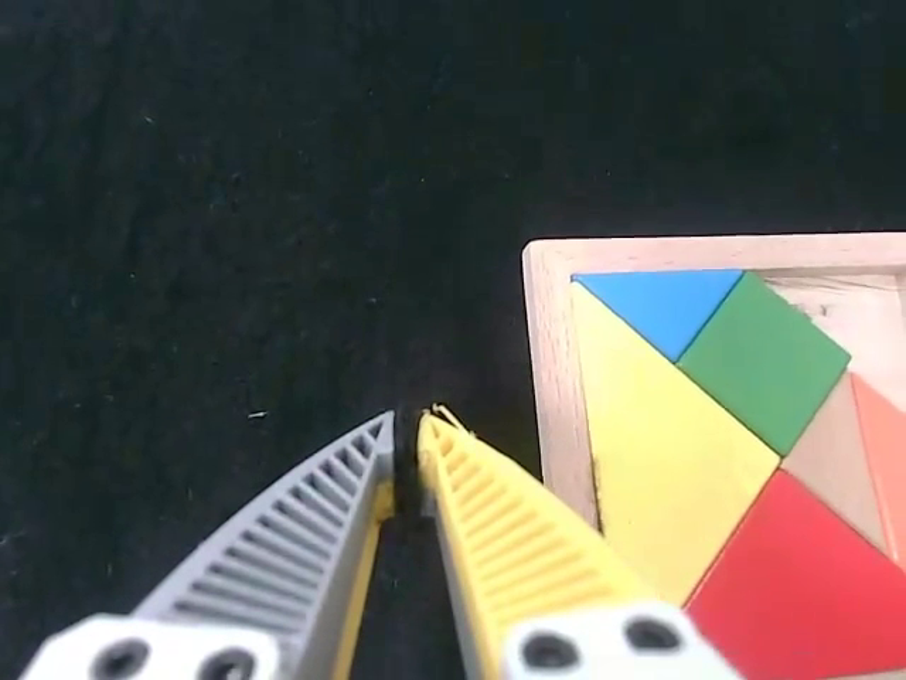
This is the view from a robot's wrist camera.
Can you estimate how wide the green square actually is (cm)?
3.7 cm
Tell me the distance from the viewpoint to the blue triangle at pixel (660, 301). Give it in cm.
18.2 cm
